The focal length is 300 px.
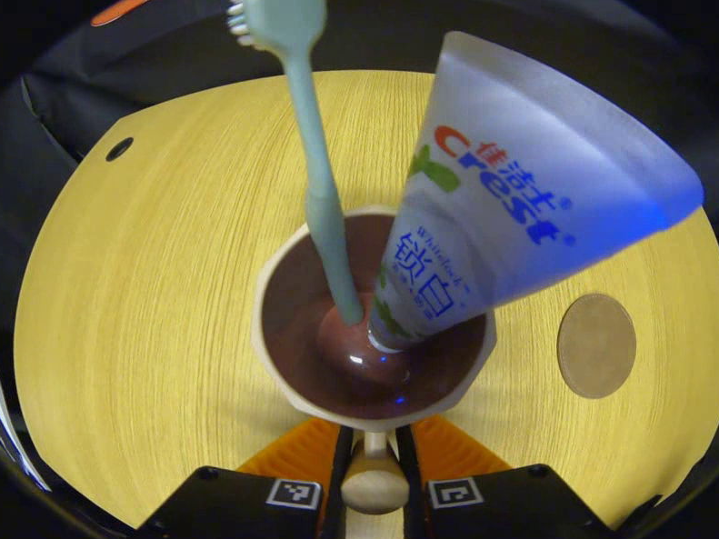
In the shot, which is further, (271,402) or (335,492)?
(271,402)

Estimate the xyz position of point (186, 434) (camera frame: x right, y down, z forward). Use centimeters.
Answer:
(-15.6, 15.8, 18.1)

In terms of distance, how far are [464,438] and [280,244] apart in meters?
0.22

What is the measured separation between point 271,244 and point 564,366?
28.4cm

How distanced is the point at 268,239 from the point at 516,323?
0.745 ft

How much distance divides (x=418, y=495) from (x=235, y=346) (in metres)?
0.19

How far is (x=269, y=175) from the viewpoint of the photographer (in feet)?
0.93

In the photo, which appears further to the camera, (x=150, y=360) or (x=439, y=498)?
(x=150, y=360)

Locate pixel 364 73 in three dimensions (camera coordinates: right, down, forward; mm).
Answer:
(2, -353, 358)

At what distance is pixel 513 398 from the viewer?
182mm

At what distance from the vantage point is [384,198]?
0.859 ft

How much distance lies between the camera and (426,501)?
0.05 meters

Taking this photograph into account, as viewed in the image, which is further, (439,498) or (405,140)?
(405,140)

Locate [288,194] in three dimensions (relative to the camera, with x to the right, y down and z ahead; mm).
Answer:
(-70, -83, 271)

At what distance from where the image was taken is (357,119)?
31.6 centimetres

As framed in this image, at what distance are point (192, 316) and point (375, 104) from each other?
0.36 meters

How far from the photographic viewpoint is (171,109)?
0.38 meters

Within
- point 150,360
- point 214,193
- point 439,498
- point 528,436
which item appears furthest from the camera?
point 214,193

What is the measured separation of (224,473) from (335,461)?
0.129 ft

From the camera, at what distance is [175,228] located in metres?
0.26

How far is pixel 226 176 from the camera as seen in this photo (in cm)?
28.7

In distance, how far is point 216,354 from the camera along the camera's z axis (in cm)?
21.1

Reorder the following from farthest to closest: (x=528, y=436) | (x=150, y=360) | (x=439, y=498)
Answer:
1. (x=150, y=360)
2. (x=528, y=436)
3. (x=439, y=498)
